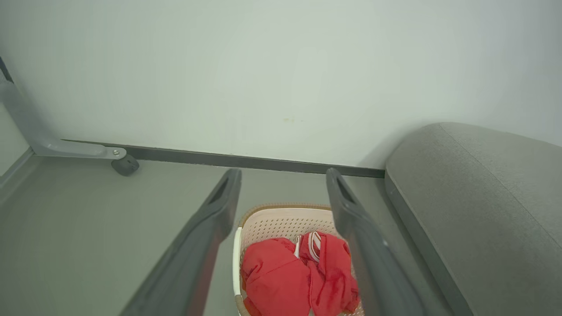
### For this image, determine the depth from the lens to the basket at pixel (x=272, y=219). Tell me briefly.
Close to 498 mm.

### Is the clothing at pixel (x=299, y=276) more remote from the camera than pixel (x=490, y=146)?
Nope.

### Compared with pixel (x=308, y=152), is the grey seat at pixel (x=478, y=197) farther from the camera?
Nope.

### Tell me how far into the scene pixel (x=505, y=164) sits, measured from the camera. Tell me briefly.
467 mm from the camera.

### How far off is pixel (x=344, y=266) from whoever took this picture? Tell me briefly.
Somewhere near 444 mm.

